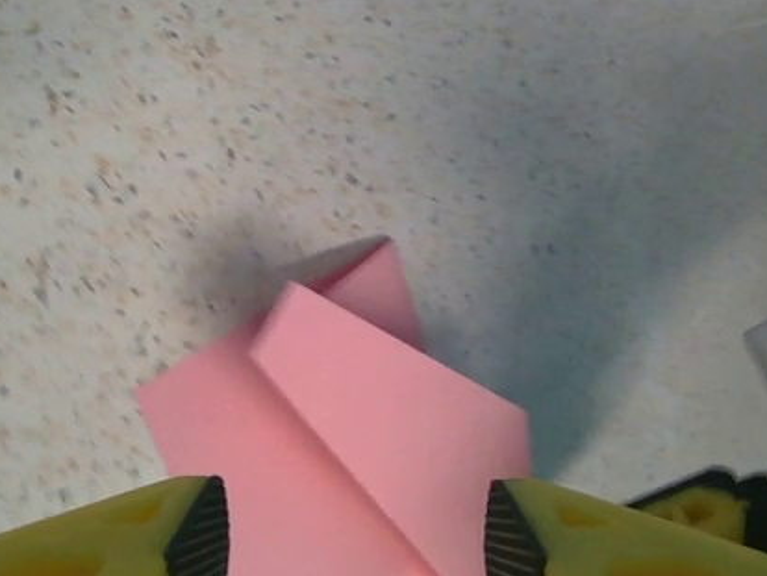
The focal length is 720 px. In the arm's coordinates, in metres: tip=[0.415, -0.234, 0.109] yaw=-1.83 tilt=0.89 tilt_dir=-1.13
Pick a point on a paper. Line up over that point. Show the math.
Paper: pixel (356, 454)
Spot straight below the gripper: (65, 411)
Error right in the image ≈ 0.076 m
Error up in the image ≈ -0.018 m
Image right, in the arm's axes = (cos(yaw), sin(yaw)) = (cos(-1.83), sin(-1.83)) = (-0.256, -0.967)
Image up, in the arm's axes = (-sin(yaw), cos(yaw)) = (0.967, -0.256)
Move = error right × image right + error up × image up = 0.076 × (-0.256, -0.967) + (-0.018) × (0.967, -0.256) = (-0.037, -0.069) m
Target = tip + move = (0.415, -0.234) + (-0.037, -0.069) = (0.378, -0.303) m
Distance to move = √((-0.037)² + (-0.069)²) = 0.078 m
Lined up already (within 0.02 m)? 0.078 ≥ 0.02, so no
